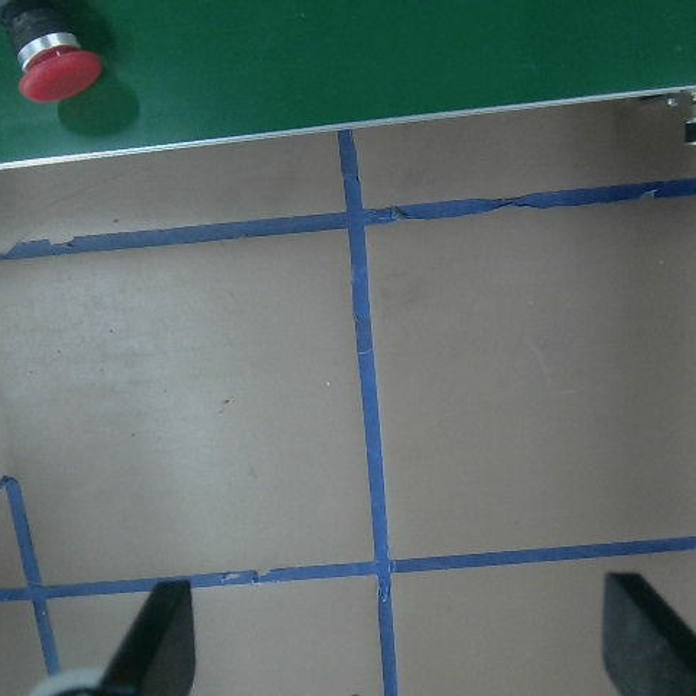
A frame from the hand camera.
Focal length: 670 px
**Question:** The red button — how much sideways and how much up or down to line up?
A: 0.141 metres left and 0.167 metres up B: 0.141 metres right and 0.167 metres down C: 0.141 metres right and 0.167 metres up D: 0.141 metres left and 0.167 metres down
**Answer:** A

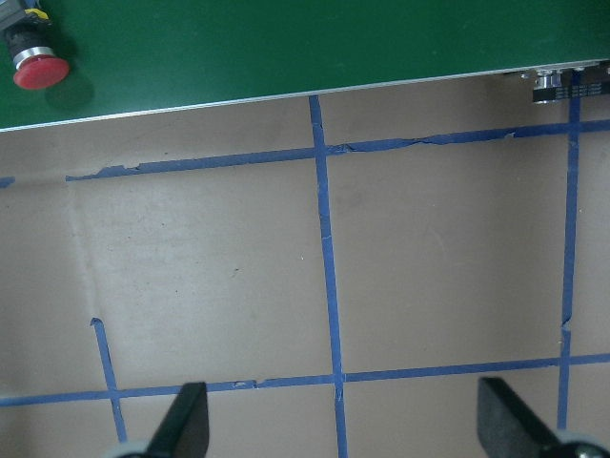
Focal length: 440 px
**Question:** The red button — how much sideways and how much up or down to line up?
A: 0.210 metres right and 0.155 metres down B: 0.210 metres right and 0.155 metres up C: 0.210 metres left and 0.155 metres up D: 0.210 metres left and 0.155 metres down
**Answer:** C

